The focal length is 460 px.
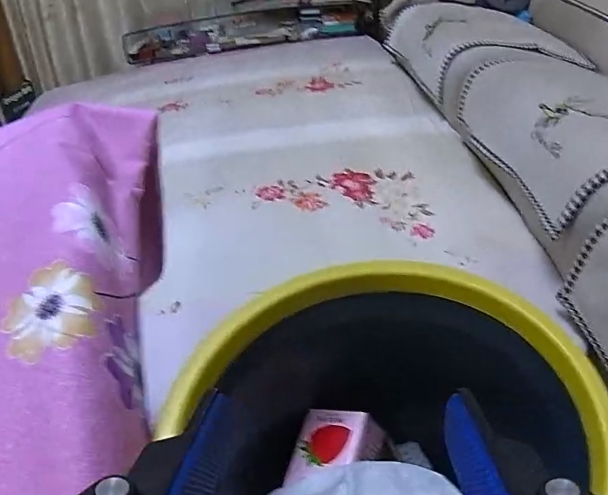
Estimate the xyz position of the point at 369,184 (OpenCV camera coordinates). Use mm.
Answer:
(166, -162, 1181)

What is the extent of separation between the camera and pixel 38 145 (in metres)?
0.330

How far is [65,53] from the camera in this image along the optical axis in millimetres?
2386

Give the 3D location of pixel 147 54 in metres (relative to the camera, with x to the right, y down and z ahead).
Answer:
(-0.841, -1.033, 2.226)

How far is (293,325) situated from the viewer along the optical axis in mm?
276

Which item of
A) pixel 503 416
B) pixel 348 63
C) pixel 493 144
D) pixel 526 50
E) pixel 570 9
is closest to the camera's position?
pixel 503 416

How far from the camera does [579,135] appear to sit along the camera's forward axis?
31.34 inches

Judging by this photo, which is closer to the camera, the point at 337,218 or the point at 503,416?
the point at 503,416

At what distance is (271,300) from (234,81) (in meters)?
1.739

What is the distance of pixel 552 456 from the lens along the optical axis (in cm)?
21.6

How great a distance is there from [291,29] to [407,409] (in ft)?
7.346

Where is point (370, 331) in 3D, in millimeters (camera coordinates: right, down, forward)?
(42, 53, 291)

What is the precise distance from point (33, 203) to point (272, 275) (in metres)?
0.694

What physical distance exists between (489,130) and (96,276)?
105.5 centimetres

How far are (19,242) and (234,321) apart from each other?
0.151m

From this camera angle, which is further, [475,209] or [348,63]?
[348,63]

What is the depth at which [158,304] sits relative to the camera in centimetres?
92.4

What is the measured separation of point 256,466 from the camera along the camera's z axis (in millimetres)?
292

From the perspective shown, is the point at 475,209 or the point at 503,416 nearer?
the point at 503,416

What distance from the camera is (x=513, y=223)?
1.024 meters

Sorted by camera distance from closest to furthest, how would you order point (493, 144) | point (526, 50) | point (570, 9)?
point (493, 144) → point (526, 50) → point (570, 9)

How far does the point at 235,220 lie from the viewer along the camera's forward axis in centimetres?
111.2

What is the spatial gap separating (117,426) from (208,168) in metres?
1.189
